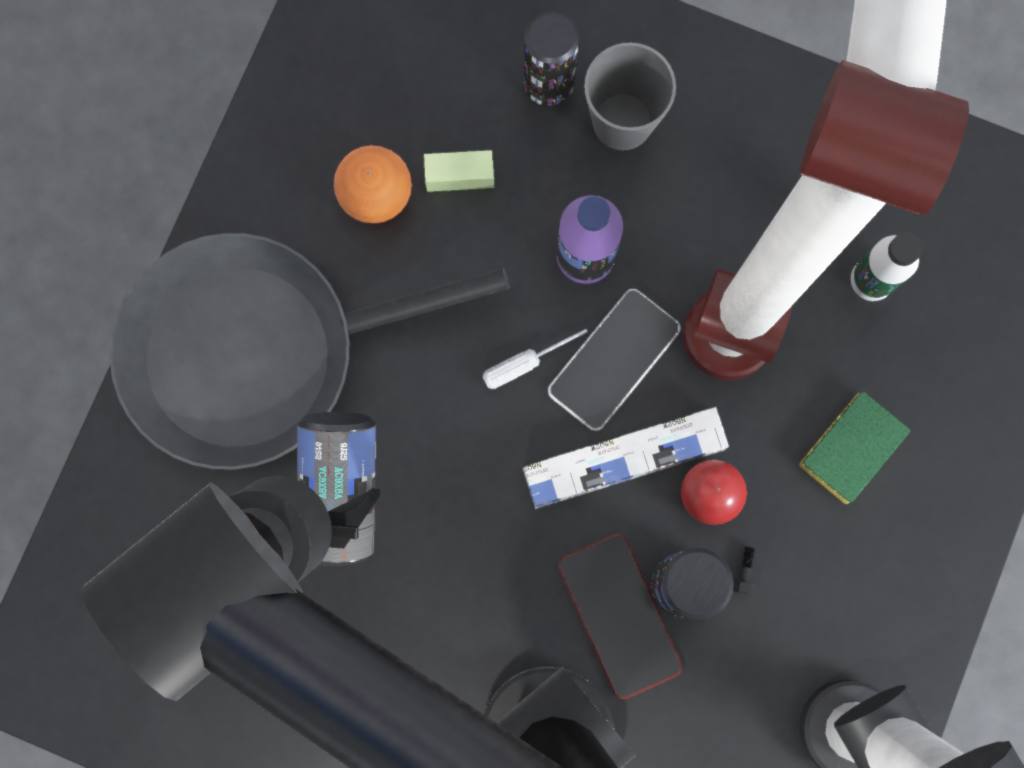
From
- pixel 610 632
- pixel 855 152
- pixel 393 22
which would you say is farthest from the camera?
pixel 393 22

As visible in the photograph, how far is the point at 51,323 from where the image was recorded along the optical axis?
2.484 m

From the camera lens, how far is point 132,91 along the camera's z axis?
2.541m

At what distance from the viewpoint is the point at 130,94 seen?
2540 millimetres

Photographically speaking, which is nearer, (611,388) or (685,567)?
(685,567)

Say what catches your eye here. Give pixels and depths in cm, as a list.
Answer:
- phone [614,359]: 154.9 cm
- can [550,58]: 146.5 cm

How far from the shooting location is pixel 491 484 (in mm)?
1539

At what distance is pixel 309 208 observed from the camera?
1582 mm

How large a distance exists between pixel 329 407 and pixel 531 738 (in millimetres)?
422

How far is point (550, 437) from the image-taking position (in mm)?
1546

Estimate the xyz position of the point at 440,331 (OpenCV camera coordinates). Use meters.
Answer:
(-0.074, -0.054, 1.562)

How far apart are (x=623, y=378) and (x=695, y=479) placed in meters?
0.133

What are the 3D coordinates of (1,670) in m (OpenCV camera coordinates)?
(-0.510, 0.286, 1.514)

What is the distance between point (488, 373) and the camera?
60.50 inches

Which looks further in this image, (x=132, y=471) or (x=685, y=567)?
(x=132, y=471)

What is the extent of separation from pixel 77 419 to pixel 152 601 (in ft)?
5.152

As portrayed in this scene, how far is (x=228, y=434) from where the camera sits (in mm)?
1544

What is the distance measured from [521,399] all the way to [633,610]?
0.241 m
